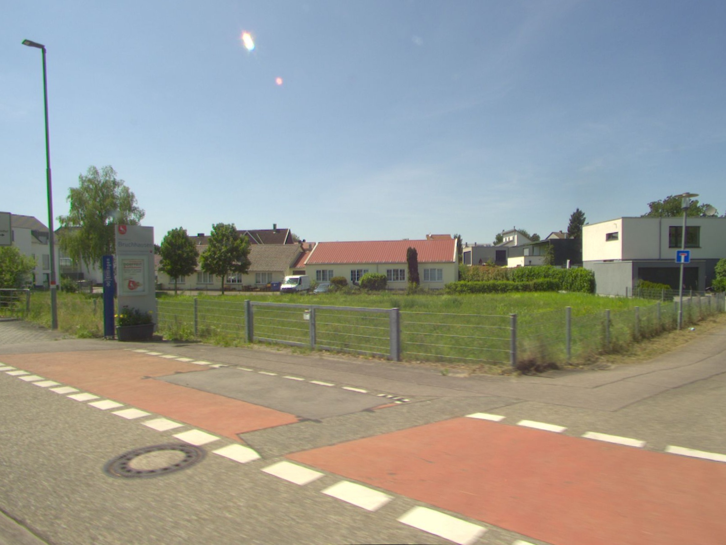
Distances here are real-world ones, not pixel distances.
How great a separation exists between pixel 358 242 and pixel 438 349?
5766 centimetres

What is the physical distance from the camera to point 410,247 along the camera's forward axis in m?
56.8

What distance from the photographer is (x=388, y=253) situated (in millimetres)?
61781

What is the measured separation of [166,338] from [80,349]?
303 cm

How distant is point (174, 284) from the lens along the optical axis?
68156mm

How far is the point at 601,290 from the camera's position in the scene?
38.1m

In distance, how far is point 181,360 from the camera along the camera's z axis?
9601 millimetres

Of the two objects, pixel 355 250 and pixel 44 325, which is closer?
pixel 44 325

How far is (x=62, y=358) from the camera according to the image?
9.81m

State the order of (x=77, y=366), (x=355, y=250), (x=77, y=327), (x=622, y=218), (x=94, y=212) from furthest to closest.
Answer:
(x=355, y=250) > (x=94, y=212) > (x=622, y=218) > (x=77, y=327) > (x=77, y=366)

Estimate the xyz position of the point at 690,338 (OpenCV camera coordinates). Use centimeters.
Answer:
(1054, 203, 1365)

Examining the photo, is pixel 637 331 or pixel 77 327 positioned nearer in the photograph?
pixel 637 331

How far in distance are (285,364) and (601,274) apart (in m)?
36.9

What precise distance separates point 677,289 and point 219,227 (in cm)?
4682

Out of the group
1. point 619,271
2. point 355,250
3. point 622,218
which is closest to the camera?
point 619,271

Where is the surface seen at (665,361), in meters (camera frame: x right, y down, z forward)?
(7.41, 2.09, 10.41)

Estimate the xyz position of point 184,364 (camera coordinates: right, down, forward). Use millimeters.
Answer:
(-3542, 1770, 9095)

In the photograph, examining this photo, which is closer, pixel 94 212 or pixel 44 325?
pixel 44 325

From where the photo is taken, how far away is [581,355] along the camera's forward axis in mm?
9705

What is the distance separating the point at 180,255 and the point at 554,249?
5135 cm

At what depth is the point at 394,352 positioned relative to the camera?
9160 mm

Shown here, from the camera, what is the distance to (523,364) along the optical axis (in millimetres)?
7885

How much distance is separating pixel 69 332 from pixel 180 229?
4623 cm
